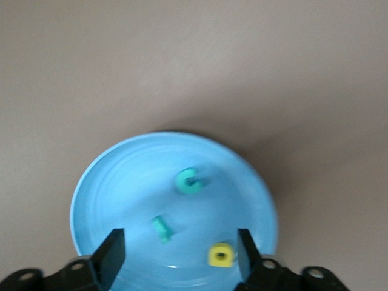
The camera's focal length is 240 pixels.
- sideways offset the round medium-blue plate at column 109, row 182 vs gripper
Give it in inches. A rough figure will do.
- left: 3 inches
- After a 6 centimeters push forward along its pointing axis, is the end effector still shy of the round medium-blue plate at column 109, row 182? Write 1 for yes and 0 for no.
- 1
